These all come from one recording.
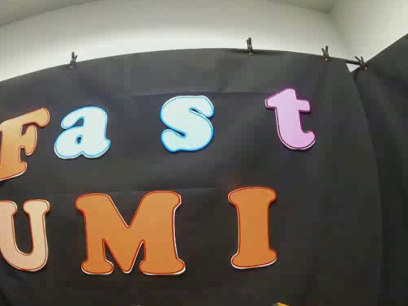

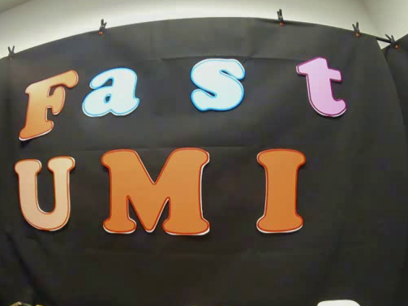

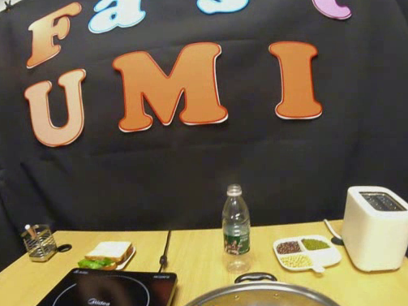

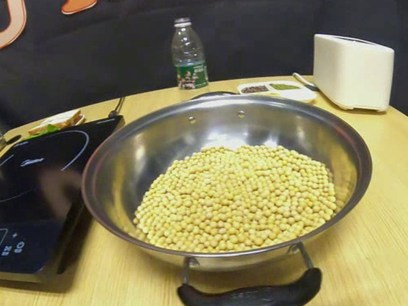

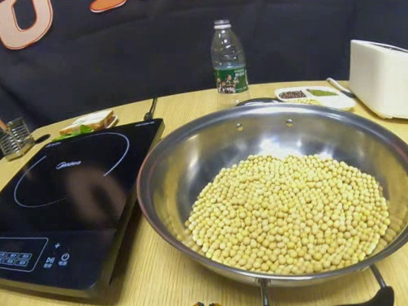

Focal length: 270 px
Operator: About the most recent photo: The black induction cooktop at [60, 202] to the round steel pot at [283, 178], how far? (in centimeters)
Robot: approx 23.8 cm
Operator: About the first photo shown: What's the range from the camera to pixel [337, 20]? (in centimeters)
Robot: 164.7 cm from the camera.
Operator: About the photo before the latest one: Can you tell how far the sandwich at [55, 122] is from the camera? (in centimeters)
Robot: Around 47.3 cm.
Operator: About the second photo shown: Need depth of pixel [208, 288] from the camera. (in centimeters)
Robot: Looks like 72.1 cm.
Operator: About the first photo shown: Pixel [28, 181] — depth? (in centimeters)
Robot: About 77.5 cm.
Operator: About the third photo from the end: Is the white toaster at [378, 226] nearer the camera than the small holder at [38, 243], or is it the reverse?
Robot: The nearer one is the white toaster.
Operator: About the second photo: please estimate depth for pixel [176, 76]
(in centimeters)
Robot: Close to 88.4 cm.
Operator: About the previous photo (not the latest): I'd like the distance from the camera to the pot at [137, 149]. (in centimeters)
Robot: Roughly 27.6 cm from the viewpoint.
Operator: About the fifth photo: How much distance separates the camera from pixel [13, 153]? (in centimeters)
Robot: Approximately 52.0 cm.
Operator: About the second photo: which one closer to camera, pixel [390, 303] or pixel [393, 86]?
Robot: Pixel [390, 303] is closer.
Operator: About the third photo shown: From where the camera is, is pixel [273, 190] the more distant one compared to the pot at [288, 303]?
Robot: yep
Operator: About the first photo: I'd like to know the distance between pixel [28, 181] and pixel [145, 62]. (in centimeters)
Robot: Looks like 70.5 cm.
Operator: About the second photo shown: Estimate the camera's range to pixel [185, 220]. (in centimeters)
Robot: About 76.3 cm from the camera.
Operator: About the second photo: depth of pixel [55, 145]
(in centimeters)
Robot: The camera is 83.6 cm from pixel [55, 145].
